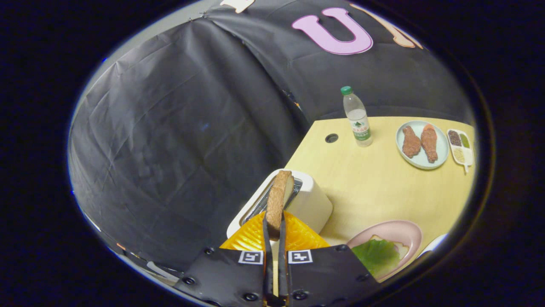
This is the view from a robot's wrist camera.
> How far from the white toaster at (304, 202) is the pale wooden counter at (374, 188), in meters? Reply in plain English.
The 3D distance between the pale wooden counter at (374, 188) and the white toaster at (304, 202) comes to 0.225 meters.
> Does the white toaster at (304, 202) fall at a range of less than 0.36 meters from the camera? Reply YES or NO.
YES
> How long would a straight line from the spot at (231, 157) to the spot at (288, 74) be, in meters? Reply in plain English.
The 3D distance between the spot at (231, 157) and the spot at (288, 74) comes to 0.576 meters.
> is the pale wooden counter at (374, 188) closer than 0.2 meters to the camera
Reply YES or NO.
NO
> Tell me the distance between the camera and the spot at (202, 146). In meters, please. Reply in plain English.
Relative to the camera, the spot at (202, 146) sits at a depth of 0.605 meters.
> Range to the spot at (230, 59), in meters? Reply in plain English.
The spot at (230, 59) appears at a camera distance of 0.541 meters.
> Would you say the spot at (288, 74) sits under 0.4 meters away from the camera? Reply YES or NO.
NO
